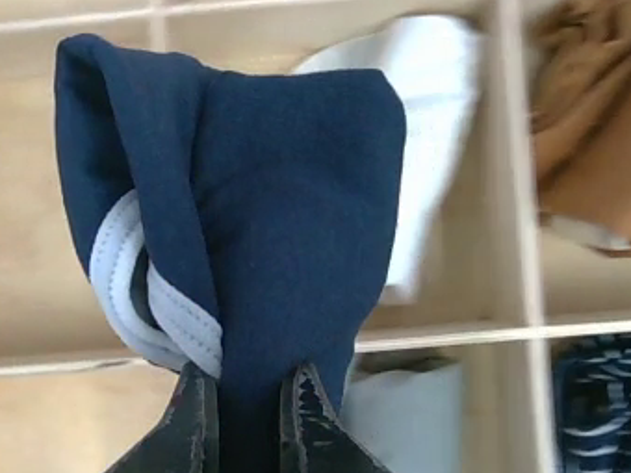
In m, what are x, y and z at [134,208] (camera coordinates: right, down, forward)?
(-0.035, -0.005, 0.138)

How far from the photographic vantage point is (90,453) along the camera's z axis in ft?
0.86

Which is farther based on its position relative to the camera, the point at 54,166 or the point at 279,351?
the point at 54,166

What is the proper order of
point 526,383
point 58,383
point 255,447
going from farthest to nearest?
point 58,383 → point 526,383 → point 255,447

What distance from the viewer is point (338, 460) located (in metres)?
0.09

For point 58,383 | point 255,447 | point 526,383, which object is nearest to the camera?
point 255,447

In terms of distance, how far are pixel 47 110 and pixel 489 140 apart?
0.16 metres

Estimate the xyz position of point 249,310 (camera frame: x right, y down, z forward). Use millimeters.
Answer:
(-12, 14, 133)

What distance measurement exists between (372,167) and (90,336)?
6.20 inches

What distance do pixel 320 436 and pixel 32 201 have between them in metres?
0.20

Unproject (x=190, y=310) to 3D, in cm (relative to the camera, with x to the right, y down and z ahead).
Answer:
(-2.3, 1.4, 13.2)

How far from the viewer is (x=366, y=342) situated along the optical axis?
0.23 meters

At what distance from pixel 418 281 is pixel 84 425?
0.442ft

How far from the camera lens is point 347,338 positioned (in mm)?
146

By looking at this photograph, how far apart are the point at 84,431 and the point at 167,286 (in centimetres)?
15.7

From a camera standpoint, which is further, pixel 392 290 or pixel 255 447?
pixel 392 290

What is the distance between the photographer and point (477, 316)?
26.3 cm

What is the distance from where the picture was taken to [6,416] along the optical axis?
262 mm

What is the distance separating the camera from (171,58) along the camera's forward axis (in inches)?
5.89

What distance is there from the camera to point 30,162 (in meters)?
0.27

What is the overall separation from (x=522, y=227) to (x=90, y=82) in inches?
5.54

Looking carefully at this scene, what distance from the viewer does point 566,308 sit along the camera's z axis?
0.27 m

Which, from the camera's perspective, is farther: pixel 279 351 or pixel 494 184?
pixel 494 184
